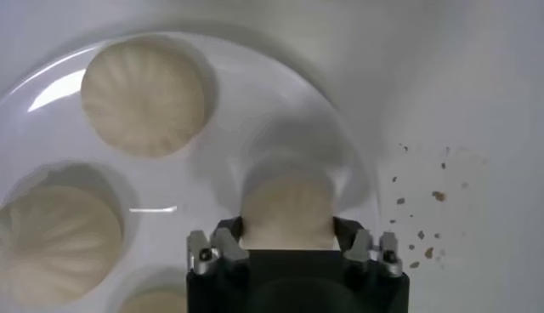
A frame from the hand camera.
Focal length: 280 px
The white plate at pixel [229, 145] sits 9 inches from the camera.
The depth of the spot at [308, 133] is 9 inches.
The actual distance between the spot at [254, 180] and the spot at [308, 133] is close to 2 inches.
From the lens, the spot at [419, 247] is about 10 inches away.
The spot at [432, 244] has a depth from the camera of 11 inches.
The vector from the spot at [183, 174] to the white plate at pixel [229, 145] has a length of 2 inches.
The straight-line distance between the spot at [172, 22] and the spot at [432, 244] is 12 inches.
distance from the spot at [419, 247] to the spot at [388, 83] is roughly 6 inches
